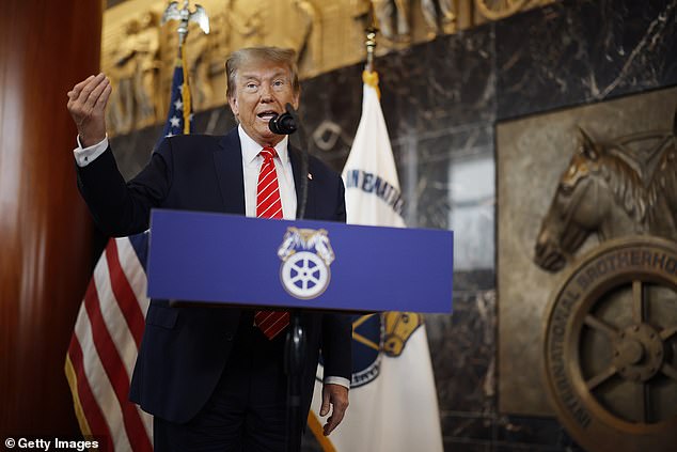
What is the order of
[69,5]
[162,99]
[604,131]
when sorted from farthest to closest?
[162,99] > [604,131] > [69,5]

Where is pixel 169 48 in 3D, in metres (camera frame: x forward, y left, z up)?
(9.05, 1.73, 1.81)

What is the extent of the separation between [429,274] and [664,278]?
305 cm

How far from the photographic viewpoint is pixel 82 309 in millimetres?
4289

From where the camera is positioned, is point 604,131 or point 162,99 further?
point 162,99

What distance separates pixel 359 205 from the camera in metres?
4.75

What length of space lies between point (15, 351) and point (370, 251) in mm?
2515

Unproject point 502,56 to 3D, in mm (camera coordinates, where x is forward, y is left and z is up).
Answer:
(5895, -1091, 1131)

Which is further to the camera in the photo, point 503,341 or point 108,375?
point 503,341

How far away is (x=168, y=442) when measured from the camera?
8.24 feet

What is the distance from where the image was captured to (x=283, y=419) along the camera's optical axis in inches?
99.4

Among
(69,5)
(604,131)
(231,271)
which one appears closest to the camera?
(231,271)

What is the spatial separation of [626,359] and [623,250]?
612mm

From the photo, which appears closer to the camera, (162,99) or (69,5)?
(69,5)

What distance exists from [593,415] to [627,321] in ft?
1.87

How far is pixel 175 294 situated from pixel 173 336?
2.07 feet

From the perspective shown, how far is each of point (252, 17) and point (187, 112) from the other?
3.75 metres

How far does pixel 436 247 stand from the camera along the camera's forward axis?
2164mm

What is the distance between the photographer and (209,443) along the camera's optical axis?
2.46 metres

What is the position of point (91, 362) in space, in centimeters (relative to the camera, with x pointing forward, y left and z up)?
(421, 118, -65)

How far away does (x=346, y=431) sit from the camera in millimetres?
4445

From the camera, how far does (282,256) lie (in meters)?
2.00

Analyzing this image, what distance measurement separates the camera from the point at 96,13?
14.3 feet
